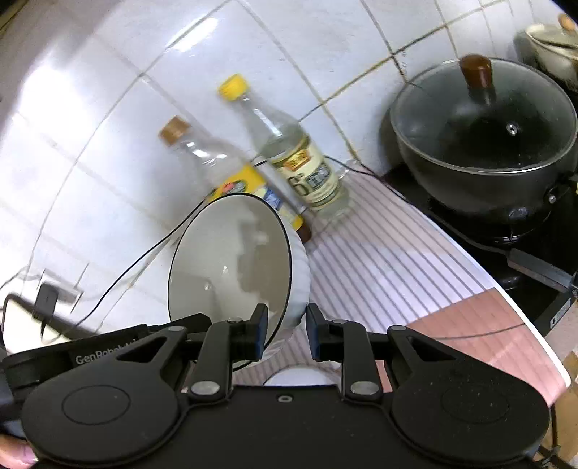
If I'm looking through this camera, how far away is the surface at (x=218, y=55), in cm? Number only.
26.0

Tell me the distance from the camera to the surface at (x=132, y=286). [cm] Number only.
43.5

Could you estimate how far the surface at (x=78, y=207) is from the camera, in cm? Number only.
31.1

Say the depth of the surface at (x=236, y=89). [cm] Number only.
25.8

Do you think the surface at (x=465, y=173) or the surface at (x=219, y=446) is closer to the camera?
surface at (x=219, y=446)

Can you tell if the surface at (x=491, y=201) is more than 30 cm away from the camera? Return a boolean.
false

Distance from the surface at (x=218, y=55) to the surface at (x=132, y=286), in cm? Number only.
41.1

